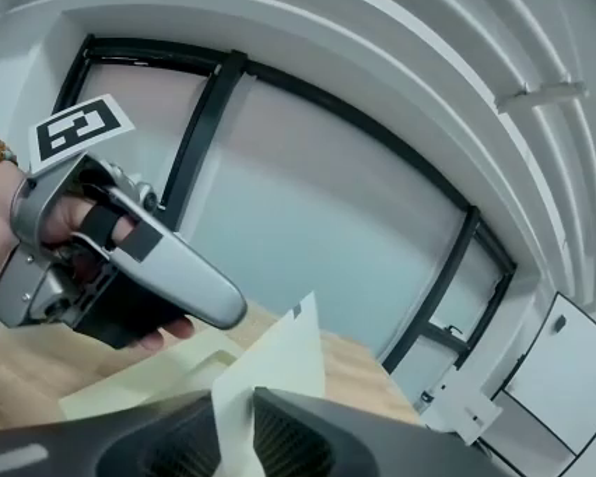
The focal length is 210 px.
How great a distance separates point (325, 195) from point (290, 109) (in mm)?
462

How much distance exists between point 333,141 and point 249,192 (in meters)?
0.51

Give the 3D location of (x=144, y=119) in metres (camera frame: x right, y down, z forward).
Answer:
(-0.712, -0.647, 0.848)

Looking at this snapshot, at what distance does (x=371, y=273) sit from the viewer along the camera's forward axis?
126.4cm

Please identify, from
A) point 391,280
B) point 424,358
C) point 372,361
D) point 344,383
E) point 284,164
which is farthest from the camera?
point 424,358

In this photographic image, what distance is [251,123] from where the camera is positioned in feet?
3.27

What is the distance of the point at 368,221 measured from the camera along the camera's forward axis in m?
1.21

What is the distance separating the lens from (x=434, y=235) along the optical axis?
1345mm

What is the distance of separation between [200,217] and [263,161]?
1.369ft

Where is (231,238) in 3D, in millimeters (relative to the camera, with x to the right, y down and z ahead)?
(-333, -7, 1040)

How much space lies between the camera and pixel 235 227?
103.8cm

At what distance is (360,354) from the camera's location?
0.78 meters

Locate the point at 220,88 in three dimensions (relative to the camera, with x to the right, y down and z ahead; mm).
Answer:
(-310, -709, 867)

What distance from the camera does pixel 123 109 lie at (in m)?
0.81

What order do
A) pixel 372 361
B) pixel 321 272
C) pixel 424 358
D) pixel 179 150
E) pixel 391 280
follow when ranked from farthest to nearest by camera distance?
pixel 424 358, pixel 391 280, pixel 321 272, pixel 179 150, pixel 372 361

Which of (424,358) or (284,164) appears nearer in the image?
(284,164)

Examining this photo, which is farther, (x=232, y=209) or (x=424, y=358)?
(x=424, y=358)

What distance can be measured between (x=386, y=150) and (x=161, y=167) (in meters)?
1.19

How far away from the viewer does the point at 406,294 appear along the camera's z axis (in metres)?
1.36

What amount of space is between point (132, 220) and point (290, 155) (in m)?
1.06

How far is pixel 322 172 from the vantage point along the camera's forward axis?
43.90 inches

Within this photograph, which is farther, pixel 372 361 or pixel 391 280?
pixel 391 280

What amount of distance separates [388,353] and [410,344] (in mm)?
168
